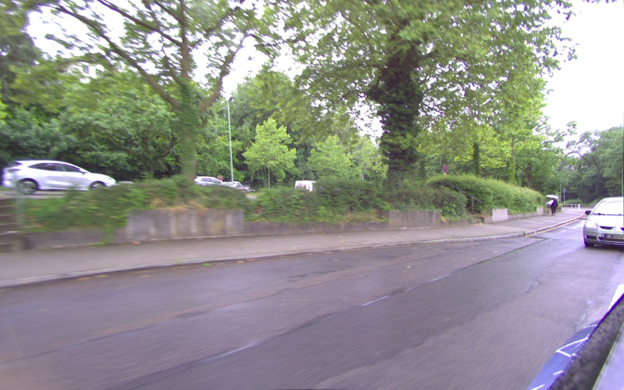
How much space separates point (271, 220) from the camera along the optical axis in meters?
9.98

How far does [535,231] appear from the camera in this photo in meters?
14.0

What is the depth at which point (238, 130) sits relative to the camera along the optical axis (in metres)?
56.6

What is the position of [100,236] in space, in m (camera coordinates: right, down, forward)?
(-4.81, 1.00, 7.48)

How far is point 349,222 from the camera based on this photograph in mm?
11166

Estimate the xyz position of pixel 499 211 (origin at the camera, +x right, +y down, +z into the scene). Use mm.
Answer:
(10513, 1061, 17732)

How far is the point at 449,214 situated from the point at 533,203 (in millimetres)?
14443

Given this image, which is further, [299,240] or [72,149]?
[72,149]

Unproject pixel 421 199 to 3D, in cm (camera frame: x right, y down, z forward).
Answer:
(463, 31, 1322)

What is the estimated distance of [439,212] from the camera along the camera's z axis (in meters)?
13.4

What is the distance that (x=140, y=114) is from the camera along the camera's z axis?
88.8ft

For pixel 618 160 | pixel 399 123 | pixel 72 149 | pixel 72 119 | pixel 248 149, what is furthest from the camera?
pixel 618 160

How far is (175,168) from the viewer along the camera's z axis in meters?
49.6

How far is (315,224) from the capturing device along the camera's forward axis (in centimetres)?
1059

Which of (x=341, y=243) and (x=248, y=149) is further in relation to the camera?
(x=248, y=149)

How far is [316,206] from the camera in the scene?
438 inches

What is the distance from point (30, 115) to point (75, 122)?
18.0 metres

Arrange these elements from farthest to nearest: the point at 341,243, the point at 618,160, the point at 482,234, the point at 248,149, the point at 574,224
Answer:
the point at 618,160, the point at 248,149, the point at 574,224, the point at 482,234, the point at 341,243

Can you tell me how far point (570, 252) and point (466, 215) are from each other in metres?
6.29

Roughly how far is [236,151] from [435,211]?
46.3 m

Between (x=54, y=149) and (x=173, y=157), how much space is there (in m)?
15.9

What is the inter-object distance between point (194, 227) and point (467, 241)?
334 inches

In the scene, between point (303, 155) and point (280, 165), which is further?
point (303, 155)
